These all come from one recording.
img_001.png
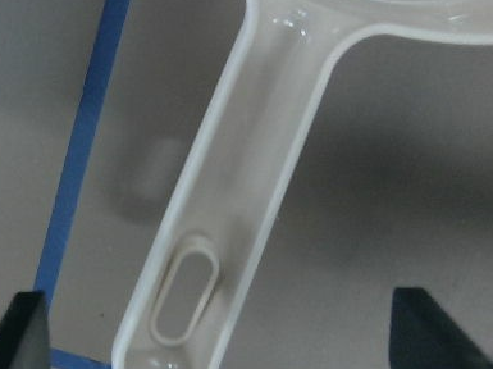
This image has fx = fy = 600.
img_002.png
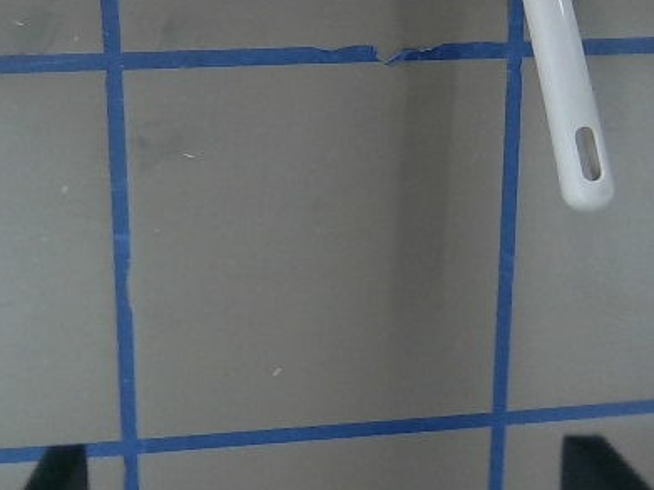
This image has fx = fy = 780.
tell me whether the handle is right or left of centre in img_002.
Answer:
Right.
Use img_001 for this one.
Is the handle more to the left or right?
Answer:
Left.
